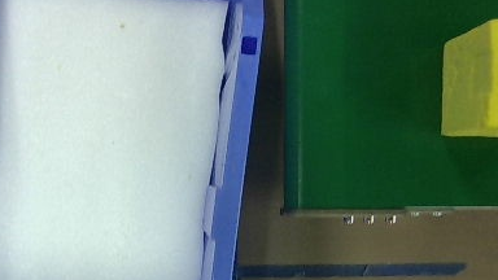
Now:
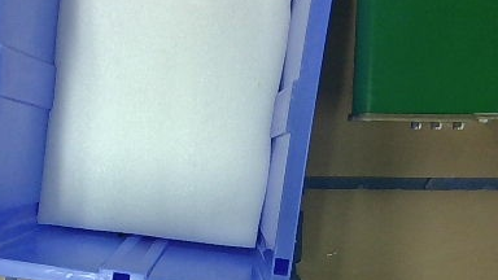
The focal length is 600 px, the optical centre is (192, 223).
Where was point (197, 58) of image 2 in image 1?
[125, 150]
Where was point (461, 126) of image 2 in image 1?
[393, 219]
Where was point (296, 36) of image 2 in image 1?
[222, 135]
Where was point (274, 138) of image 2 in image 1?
[205, 233]
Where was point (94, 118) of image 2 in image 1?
[17, 212]
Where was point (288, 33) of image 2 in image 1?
[217, 124]
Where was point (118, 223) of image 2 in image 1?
out of view
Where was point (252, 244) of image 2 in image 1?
out of view
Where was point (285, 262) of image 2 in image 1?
out of view
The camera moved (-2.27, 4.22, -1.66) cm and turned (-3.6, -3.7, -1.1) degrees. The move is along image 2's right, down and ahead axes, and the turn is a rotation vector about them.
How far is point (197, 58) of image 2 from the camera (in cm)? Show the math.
Match in image 1: (125, 150)
Lens distortion: small
Without the rotation = (125, 150) rotated by (3.6, 3.7, 1.1) degrees = (165, 111)
Disparity in y = 111 - 58 = 53 px
Pixels from centre = 111 - 223 = -112 px
Depth = (focal length * move down - pixels from centre * move ahead) / disparity = (600 * 4.22 - (-112) * (-1.66)) / 53 = (2532 - 185.92) / 53 = 2346.08 / 53 = 44.3 cm
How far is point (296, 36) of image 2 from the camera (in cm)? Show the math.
Match in image 1: (222, 135)
Lens distortion: small
Without the rotation = (222, 135) rotated by (3.6, 3.7, 1.1) degrees = (264, 96)
Disparity in y = 96 - 36 = 60 px
Pixels from centre = 96 - 223 = -127 px
Depth = (focal length * move down - pixels from centre * move ahead) / disparity = (600 * 4.22 - (-127) * (-1.66)) / 60 = (2532 - 210.82) / 60 = 2321.18 / 60 = 38.7 cm
